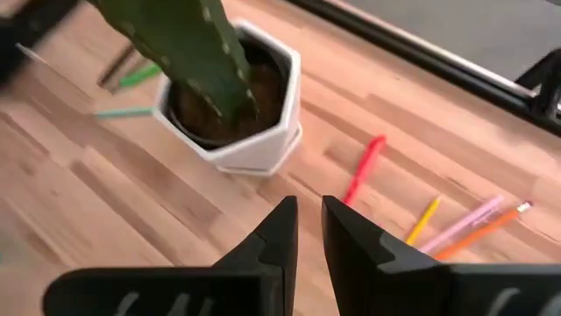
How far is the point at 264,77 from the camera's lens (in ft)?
0.896

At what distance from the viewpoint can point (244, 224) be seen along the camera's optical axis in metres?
0.363

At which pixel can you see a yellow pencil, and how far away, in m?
(422, 220), 0.343 m

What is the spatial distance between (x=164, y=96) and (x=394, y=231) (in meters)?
0.298

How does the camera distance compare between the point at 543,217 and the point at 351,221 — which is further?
the point at 543,217

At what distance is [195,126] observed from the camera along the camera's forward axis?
0.884 feet

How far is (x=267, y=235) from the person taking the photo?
0.233ft

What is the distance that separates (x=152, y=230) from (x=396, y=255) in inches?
14.70

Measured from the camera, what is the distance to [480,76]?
382 mm

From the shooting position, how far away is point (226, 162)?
0.286 m

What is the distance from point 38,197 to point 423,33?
60.5 centimetres

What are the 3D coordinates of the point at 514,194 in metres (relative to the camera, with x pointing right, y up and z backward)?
(0.280, -0.044, -0.343)

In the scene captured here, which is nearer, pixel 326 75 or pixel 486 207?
pixel 486 207

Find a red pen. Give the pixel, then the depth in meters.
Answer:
(364, 171), 0.365 meters

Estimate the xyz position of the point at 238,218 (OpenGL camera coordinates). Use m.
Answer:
(-0.059, -0.076, -0.366)

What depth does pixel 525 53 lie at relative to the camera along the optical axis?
1.249 feet

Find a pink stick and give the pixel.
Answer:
(464, 219)

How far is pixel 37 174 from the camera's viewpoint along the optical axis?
1.348 ft

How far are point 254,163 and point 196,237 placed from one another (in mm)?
130

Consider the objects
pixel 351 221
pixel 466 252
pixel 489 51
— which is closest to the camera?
pixel 351 221
